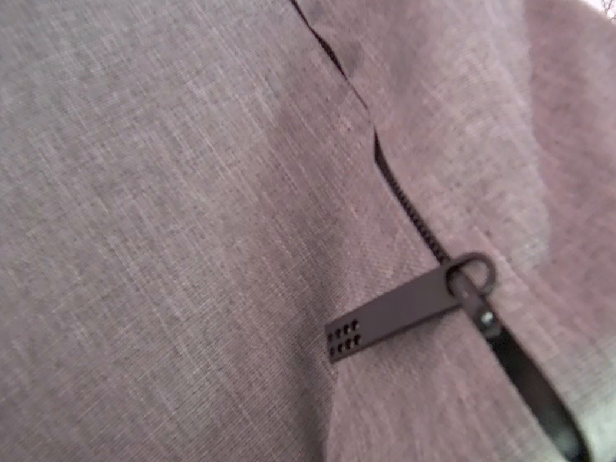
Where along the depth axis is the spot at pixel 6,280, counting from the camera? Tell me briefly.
It's about 4.0 inches away.
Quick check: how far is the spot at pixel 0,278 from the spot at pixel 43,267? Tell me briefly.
Roughly 0.3 inches in a straight line.
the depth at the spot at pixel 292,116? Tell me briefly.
Its depth is about 4.5 inches.
